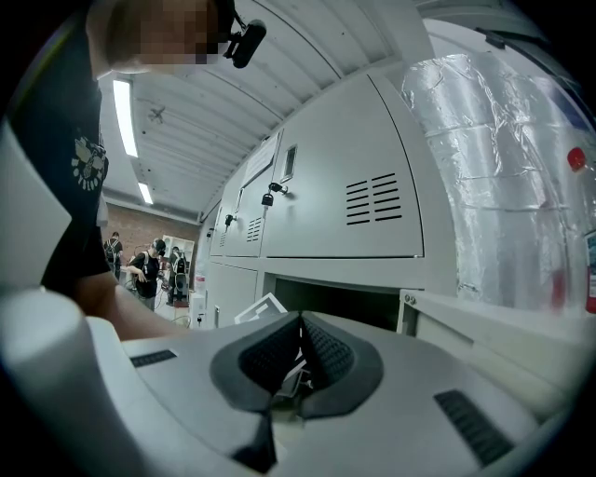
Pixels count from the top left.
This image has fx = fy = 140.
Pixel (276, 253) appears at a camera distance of 10.5 in.
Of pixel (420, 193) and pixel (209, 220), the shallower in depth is pixel (420, 193).
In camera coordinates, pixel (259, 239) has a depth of 12.9 in.
